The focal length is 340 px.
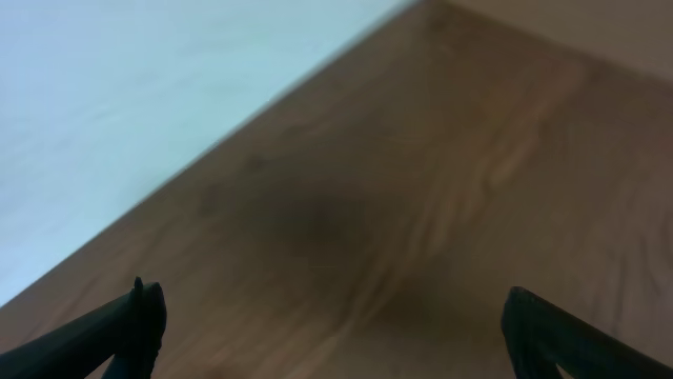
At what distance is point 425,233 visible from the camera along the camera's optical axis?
40.3cm

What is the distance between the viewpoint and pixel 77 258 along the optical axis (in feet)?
1.56

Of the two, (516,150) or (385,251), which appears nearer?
(385,251)

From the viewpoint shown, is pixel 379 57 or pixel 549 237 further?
pixel 379 57

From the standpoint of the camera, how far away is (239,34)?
44.5 centimetres

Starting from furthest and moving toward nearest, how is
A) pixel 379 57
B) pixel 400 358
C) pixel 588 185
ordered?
1. pixel 379 57
2. pixel 588 185
3. pixel 400 358

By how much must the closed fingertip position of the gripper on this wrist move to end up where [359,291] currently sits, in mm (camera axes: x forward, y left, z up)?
(287, -29, -80)

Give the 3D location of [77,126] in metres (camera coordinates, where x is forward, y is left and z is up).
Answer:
(0.380, 0.288, 0.069)

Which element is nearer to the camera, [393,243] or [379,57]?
[393,243]

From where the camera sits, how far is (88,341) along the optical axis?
6.7 centimetres

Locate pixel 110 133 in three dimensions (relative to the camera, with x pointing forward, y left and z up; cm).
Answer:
(40.8, 26.8, 6.6)

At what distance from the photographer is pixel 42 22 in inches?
12.36

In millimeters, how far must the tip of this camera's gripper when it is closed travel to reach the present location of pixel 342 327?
293

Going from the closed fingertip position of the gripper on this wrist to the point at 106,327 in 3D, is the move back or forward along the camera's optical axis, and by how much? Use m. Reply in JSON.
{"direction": "back", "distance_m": 0.023}

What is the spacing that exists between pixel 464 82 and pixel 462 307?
0.34m

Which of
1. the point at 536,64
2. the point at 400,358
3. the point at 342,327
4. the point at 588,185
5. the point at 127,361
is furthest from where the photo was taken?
the point at 536,64

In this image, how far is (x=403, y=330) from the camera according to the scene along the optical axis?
1.155ft

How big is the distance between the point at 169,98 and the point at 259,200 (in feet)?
0.57

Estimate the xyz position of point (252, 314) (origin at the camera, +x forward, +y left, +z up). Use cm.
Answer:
(39.1, 9.2, -14.5)

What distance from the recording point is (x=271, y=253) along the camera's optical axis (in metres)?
0.43

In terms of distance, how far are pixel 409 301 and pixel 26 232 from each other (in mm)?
457

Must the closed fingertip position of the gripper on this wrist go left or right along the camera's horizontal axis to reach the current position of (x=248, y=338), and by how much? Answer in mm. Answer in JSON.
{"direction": "left", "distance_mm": 94}

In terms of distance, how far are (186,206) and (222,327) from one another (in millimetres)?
188

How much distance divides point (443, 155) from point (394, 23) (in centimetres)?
31.4

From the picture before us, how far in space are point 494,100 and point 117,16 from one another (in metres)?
0.48

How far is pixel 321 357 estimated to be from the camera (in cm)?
35.3

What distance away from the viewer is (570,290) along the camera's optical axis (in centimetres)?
34.1
